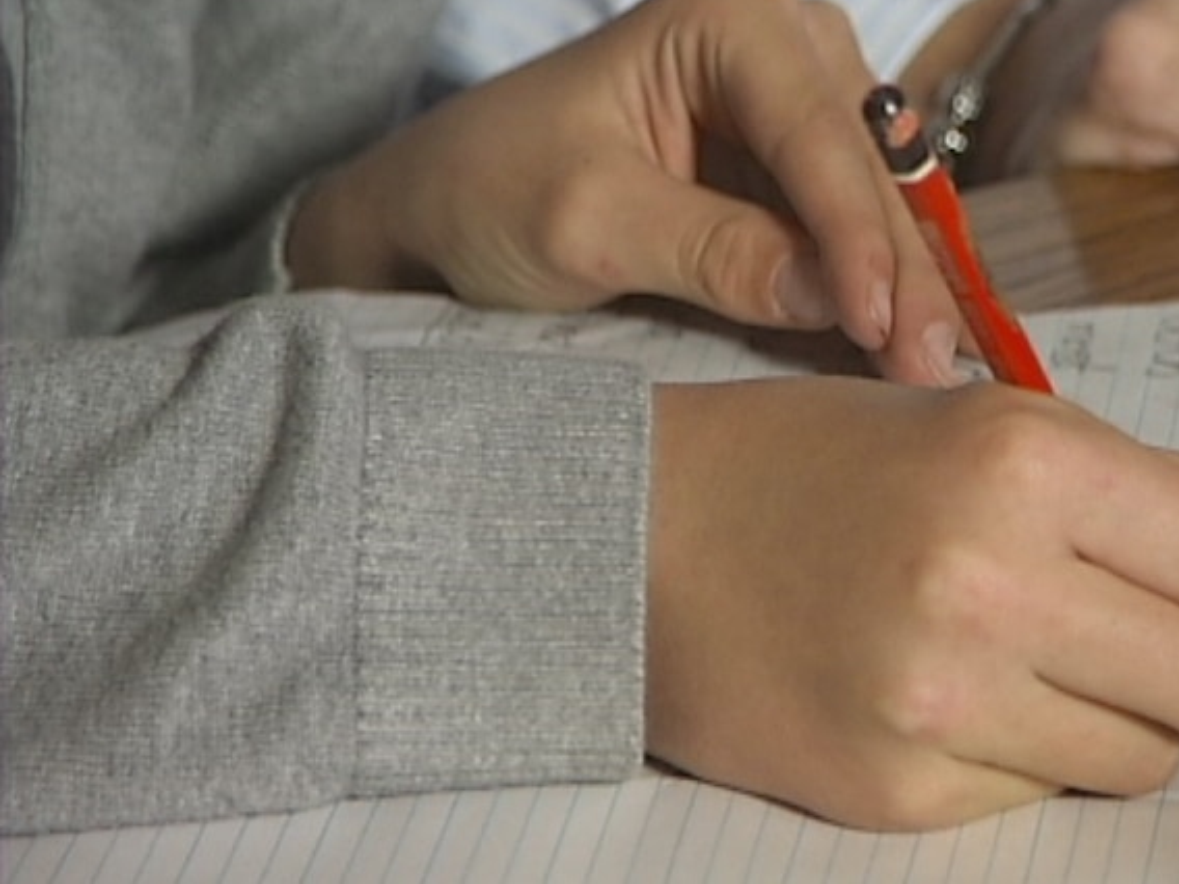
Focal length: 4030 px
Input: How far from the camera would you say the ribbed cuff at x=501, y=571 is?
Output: 70.8 centimetres
